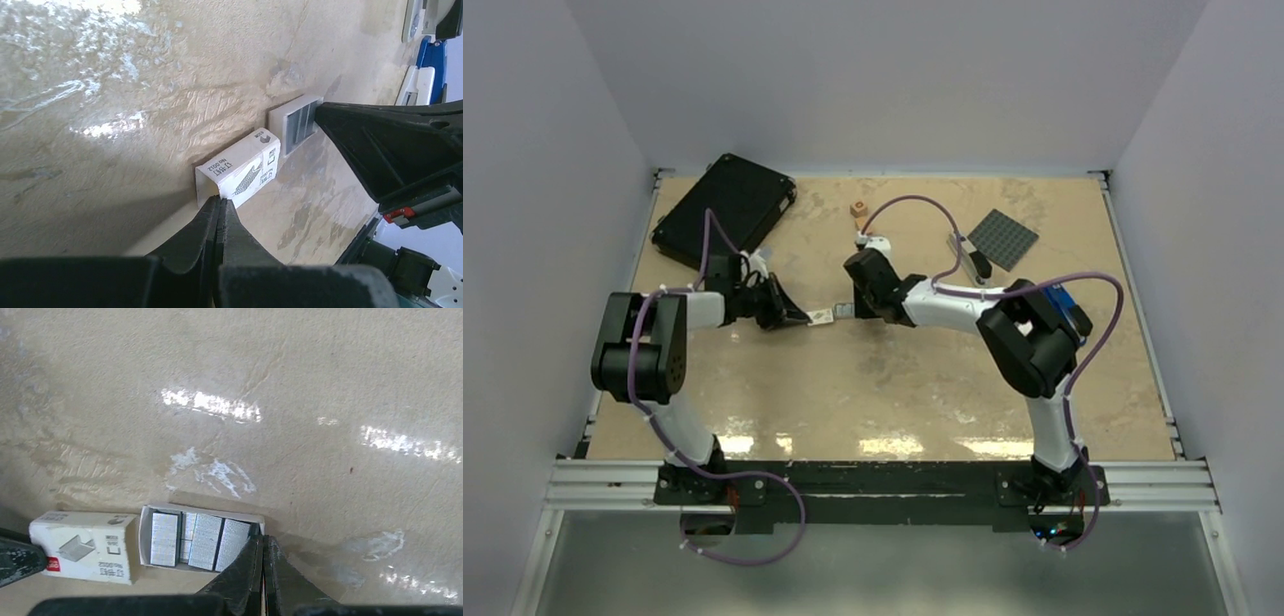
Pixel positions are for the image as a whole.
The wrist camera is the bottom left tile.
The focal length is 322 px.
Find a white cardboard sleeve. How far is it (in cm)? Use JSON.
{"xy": [82, 536], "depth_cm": 15.8}
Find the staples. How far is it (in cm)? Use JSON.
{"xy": [199, 540], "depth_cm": 15.2}
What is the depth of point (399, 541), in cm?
14.8
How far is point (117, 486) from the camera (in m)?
0.169
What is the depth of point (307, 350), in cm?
14.1
